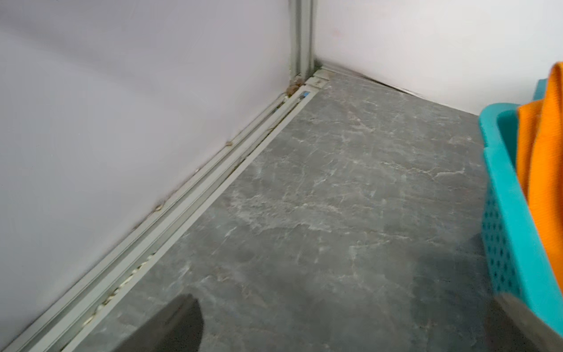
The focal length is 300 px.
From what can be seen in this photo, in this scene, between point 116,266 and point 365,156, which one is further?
point 365,156

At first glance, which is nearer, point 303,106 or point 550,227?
point 550,227

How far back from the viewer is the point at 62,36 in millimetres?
223

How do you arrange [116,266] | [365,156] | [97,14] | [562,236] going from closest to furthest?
[562,236] → [97,14] → [116,266] → [365,156]

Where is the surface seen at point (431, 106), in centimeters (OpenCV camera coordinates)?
(22.2, -9.5, 40.3)

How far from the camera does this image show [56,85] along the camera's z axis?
233mm

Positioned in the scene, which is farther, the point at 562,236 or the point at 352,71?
the point at 352,71

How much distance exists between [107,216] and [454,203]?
33.2 cm

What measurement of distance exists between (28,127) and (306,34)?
34.5cm

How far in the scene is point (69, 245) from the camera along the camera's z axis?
287mm

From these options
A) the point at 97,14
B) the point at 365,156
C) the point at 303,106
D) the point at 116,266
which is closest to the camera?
the point at 97,14

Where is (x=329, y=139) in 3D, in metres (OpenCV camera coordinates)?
(0.061, -0.043, 0.365)

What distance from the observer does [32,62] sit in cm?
21.7

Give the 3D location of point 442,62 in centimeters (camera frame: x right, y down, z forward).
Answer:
(23.4, -15.3, 38.6)

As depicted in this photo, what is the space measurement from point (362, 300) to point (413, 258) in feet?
0.196

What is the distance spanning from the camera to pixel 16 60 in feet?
0.689

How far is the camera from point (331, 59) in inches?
18.66

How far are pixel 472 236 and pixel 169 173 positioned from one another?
1.022 ft

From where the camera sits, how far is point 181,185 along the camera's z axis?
35.5 centimetres

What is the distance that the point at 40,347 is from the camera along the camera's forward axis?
25.3 centimetres

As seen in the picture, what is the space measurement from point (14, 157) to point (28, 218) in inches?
1.81

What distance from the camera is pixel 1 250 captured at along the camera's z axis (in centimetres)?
25.0

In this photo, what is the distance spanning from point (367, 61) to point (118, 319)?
413 mm
